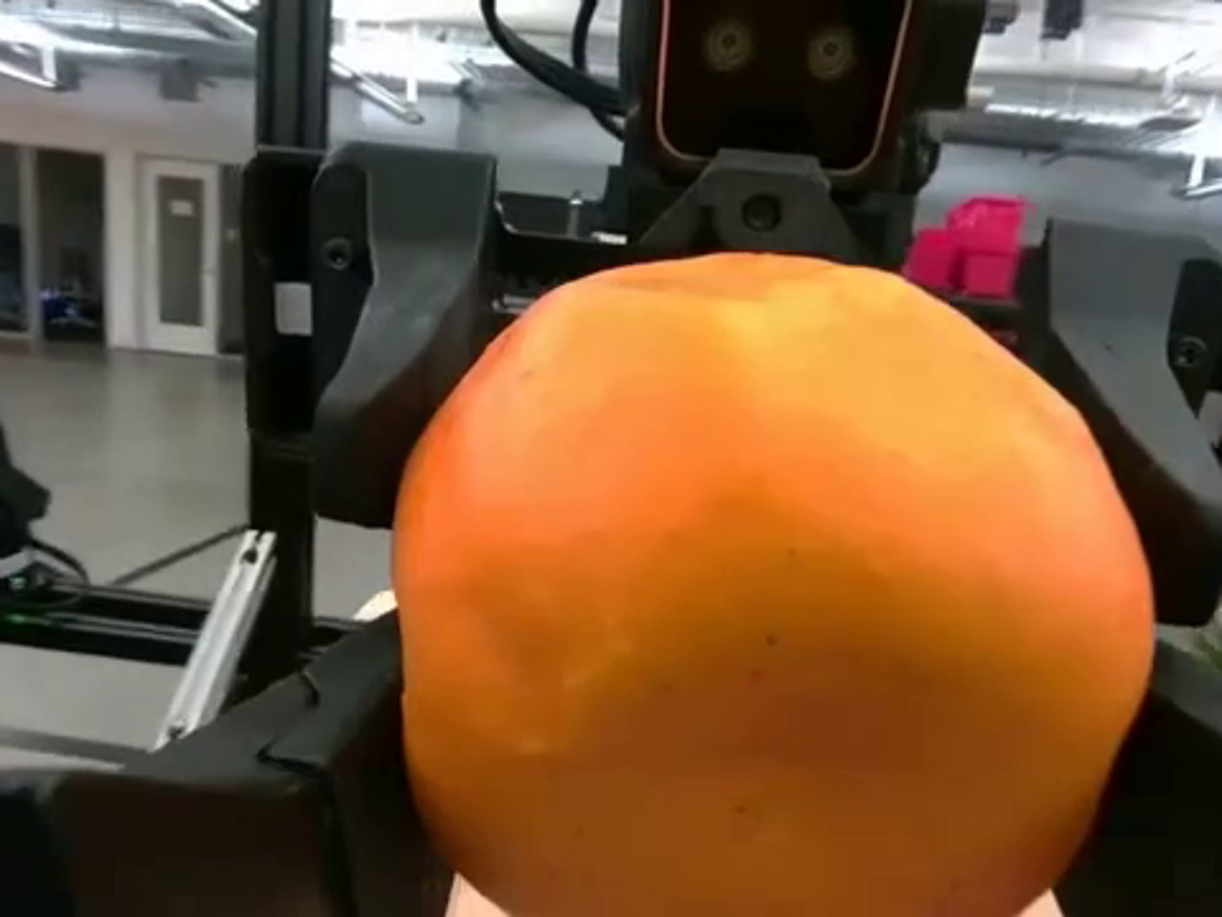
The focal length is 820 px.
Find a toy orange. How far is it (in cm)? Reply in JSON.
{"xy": [777, 602], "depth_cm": 6.0}
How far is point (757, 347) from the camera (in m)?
0.066
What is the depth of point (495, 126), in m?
4.187
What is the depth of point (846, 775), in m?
0.063
